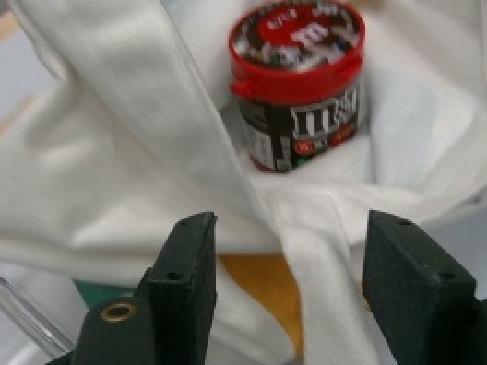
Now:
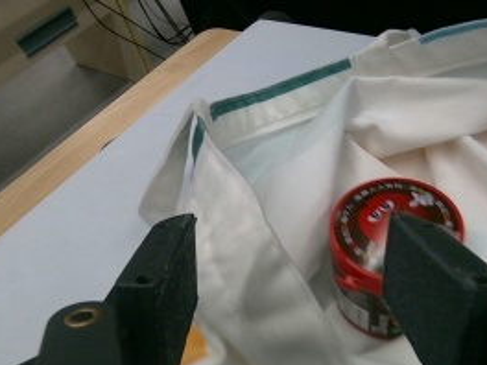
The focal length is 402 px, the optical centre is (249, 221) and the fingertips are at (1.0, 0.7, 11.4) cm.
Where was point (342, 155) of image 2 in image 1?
out of view
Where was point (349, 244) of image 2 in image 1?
[245, 48]
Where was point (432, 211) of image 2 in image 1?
[335, 20]
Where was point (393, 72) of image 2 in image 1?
out of view
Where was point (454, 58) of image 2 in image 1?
out of view
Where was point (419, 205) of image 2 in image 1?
[322, 14]
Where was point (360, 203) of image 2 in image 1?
[263, 14]
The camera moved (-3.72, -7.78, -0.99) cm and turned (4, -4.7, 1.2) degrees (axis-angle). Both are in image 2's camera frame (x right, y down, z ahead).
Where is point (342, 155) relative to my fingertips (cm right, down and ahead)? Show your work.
In image 1: out of view, so can't triangulate
Depth ≈ 25.2 cm
Right of the camera = (x − centre x) × depth ÷ focal length = (342 − 249) × 25.2 ÷ 402 = 5.8 cm
Down from the camera = (y − centre y) × depth ÷ focal length = (155 − 221) × 25.2 ÷ 402 = -4.1 cm
From the fingertips = (right, down, depth) − fingertips = (5.8, -4.1, 25.2) − (1.0, 0.7, 11.4) = (4.8, -4.8, 13.8) cm
Between the fingers? no
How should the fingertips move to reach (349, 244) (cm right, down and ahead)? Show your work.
In image 1: (245, 48)
Lens distortion: small
Without the rotation = (245, 48) rotated by (-4, 4.7, -1.2) degrees = (274, 80)
Disparity in y = 80 − 244 = -164 px
Pixels from centre = 80 − 221 = -141 px
Depth = (focal length × move down − pixels from centre × move ahead) ÷ disparity = (402 × (-7.78) − (-141) × (-0.99)) ÷ (-164) = (-3127.56 − 139.59) ÷ (-164) = -3267.15 ÷ (-164) = 19.9 cm
Right of the camera = (x − centre x) × depth ÷ focal length = (349 − 249) × 19.9 ÷ 402 = 5.0 cm
Down from the camera = (y − centre y) × depth ÷ focal length = (244 − 221) × 19.9 ÷ 402 = 1.1 cm
From the fingertips = (right, down, depth) − fingertips = (5.0, 1.1, 19.9) − (1.0, 0.7, 11.4) = (4.0, 0.4, 8.5) cm
Between the fingers? no
